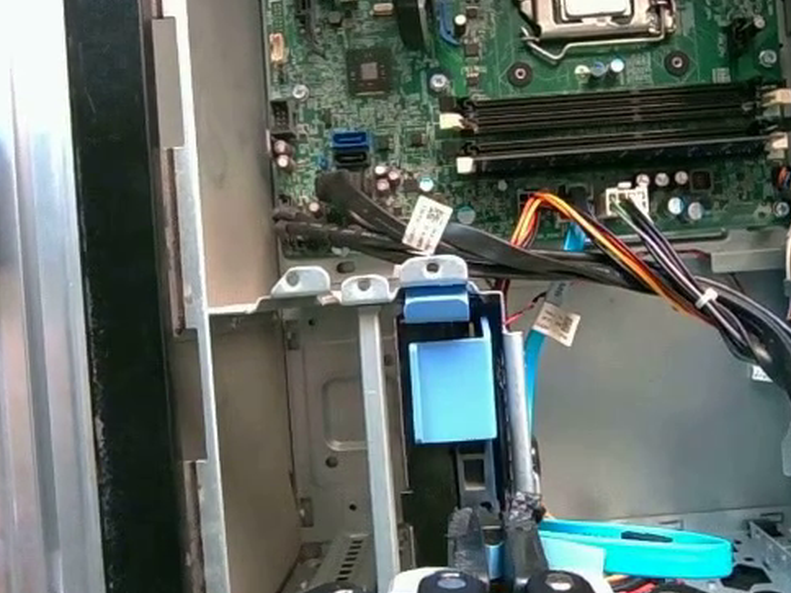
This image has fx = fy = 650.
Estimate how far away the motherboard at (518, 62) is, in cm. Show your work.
Physical size ≈ 24.1 cm
Edge pixels: (270, 62), (780, 62)
Apparent size = 780 - 270 = 510 px
Distance = focal length * physical size / apparent size = 650 * 24.1 / 510 = 30.7 cm
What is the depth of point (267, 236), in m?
0.292
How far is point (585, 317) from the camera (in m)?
0.324
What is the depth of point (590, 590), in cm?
10.7
